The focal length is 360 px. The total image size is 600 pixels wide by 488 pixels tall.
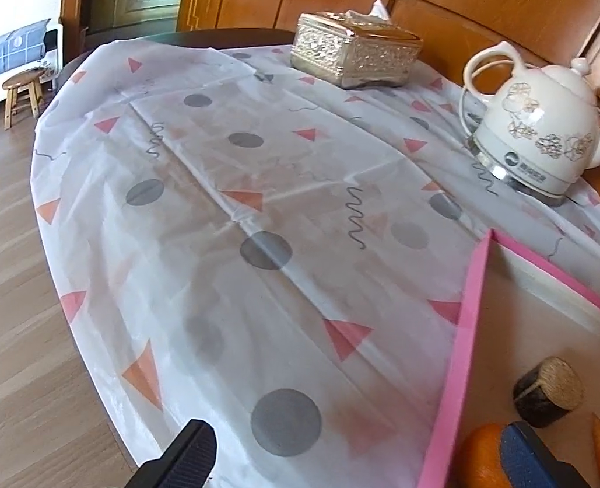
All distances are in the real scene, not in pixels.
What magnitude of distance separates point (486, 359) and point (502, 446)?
100 millimetres

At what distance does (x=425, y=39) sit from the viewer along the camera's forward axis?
22.81 inches

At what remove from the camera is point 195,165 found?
265mm

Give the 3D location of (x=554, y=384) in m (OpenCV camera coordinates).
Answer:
(0.134, 0.070, 0.143)

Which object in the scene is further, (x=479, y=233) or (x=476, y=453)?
(x=479, y=233)

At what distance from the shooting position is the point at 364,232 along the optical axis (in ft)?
0.802

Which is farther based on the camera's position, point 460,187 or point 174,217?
point 460,187

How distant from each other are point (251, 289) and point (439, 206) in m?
0.187

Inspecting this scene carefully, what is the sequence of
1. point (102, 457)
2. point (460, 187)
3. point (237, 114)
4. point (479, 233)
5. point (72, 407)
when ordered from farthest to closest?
1. point (72, 407)
2. point (102, 457)
3. point (237, 114)
4. point (460, 187)
5. point (479, 233)

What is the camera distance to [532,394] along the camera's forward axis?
5.82 inches

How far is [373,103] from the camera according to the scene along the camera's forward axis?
446 mm

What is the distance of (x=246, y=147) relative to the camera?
301 mm

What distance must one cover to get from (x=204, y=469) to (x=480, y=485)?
0.349 ft

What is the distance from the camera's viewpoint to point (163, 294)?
18.2 centimetres

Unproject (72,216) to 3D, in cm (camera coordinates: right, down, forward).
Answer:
(-16.6, -2.8, 22.3)

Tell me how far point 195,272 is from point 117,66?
1.178ft

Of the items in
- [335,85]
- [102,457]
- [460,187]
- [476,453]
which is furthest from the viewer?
[102,457]

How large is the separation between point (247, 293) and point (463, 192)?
0.777 ft

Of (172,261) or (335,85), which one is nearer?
(172,261)

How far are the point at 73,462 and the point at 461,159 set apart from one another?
0.797m

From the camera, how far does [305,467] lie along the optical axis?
127mm

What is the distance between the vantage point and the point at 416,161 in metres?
0.342

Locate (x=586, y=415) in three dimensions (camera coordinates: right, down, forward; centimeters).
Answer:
(18.8, 10.5, 15.9)
